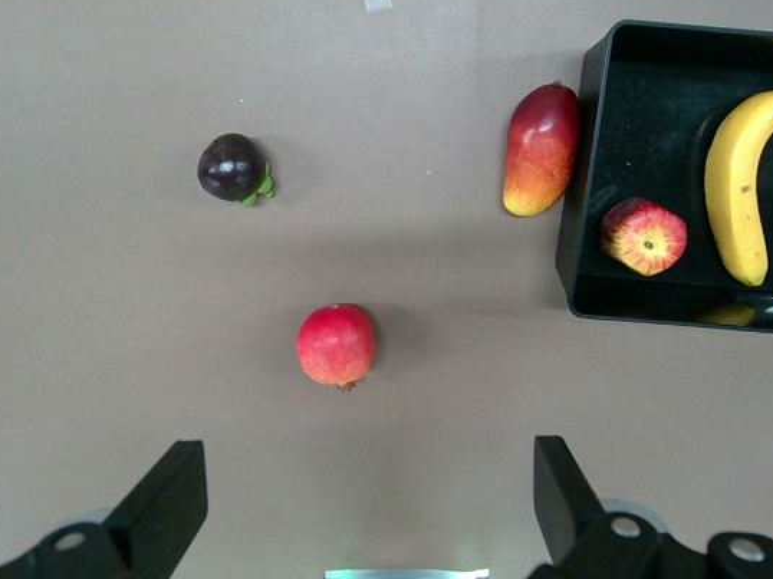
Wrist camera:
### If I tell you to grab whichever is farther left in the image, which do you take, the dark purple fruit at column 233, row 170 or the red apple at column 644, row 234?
The dark purple fruit.

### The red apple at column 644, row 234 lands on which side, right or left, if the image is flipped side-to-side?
Left.

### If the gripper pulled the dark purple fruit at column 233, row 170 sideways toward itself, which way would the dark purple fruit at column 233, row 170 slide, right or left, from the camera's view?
Right.

